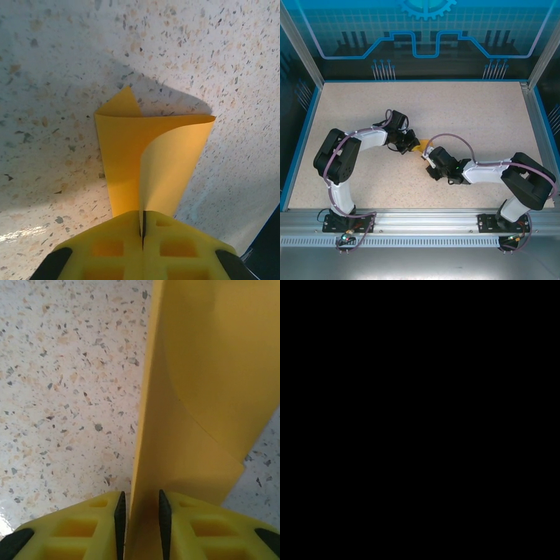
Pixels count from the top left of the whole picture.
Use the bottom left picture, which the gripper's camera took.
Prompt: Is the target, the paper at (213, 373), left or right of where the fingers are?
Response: From what I can see, right.

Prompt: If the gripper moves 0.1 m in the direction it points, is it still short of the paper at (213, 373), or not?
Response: no

